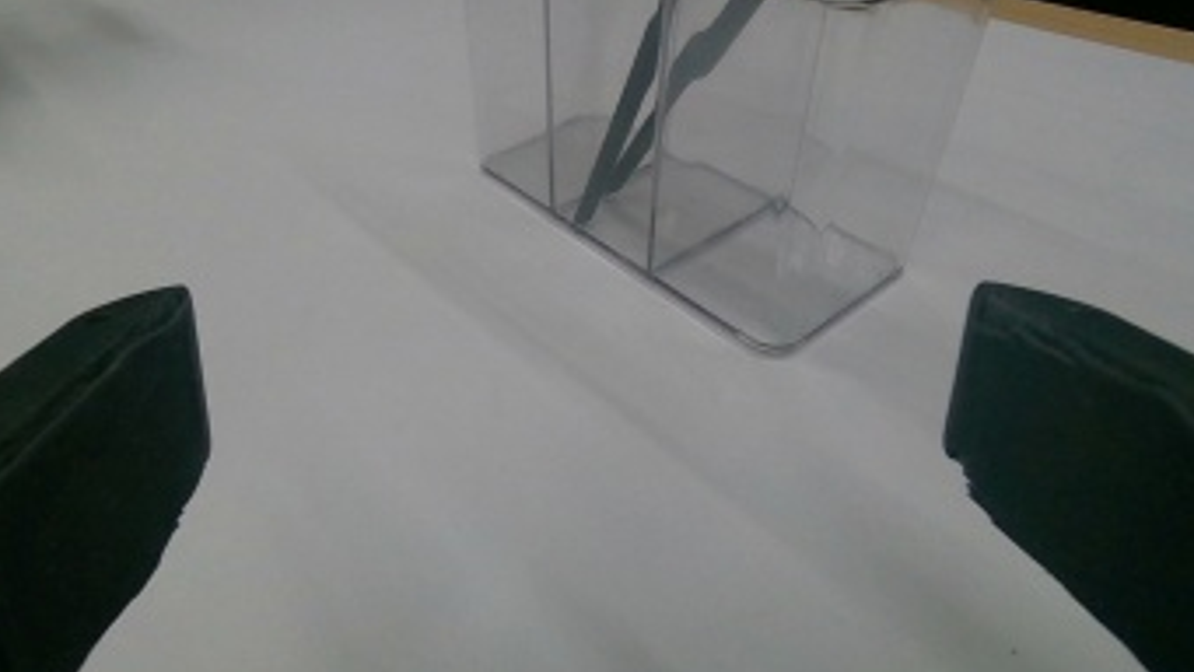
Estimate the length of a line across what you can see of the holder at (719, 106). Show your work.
True span ≈ 13.5 cm
Opposite edges: (474, 98), (961, 98)
Span in pixels = 961 − 474 = 487 px
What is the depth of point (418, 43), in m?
0.361
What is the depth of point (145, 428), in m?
0.072
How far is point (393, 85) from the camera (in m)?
0.326
